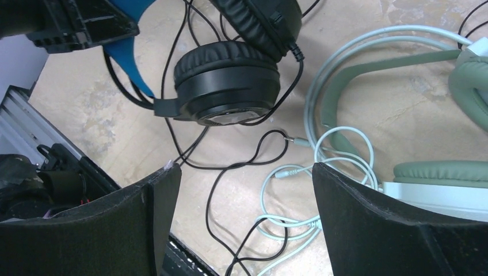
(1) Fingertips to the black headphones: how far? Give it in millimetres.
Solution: 91 mm.
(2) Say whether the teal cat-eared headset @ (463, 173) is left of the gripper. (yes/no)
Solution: No.
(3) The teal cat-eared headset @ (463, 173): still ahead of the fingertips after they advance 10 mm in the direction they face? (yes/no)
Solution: Yes.
